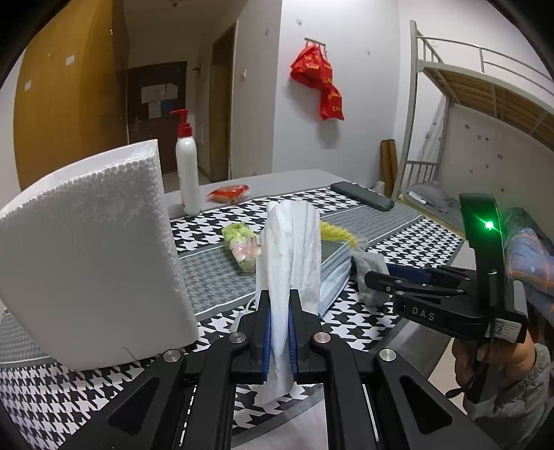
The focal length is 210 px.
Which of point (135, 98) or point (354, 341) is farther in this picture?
point (135, 98)

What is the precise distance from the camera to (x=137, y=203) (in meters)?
0.092

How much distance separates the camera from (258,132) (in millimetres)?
1488

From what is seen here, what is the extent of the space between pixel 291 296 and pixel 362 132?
6.892ft

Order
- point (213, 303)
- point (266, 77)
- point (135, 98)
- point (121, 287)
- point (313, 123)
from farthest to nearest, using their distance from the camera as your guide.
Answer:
point (135, 98) > point (313, 123) > point (266, 77) > point (213, 303) > point (121, 287)

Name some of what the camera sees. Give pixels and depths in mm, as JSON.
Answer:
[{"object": "white tissue", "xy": [289, 249], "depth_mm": 133}]

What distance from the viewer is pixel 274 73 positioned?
111.1 centimetres

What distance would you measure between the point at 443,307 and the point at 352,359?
0.105 metres

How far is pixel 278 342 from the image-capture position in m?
0.101

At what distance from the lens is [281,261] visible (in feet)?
0.415

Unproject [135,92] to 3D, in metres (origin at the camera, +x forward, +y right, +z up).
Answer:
(2.232, -2.338, 2.423)

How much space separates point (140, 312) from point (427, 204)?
1.679 meters

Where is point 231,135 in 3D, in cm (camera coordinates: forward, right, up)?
(193.5, -48.1, 106.9)

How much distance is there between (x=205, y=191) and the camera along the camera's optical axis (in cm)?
48.6

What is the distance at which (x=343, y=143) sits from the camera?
5.541ft

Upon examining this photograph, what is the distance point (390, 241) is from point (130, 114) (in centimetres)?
393.7

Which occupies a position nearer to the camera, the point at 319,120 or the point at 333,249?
the point at 333,249

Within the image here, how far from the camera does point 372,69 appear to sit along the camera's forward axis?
4.563 feet
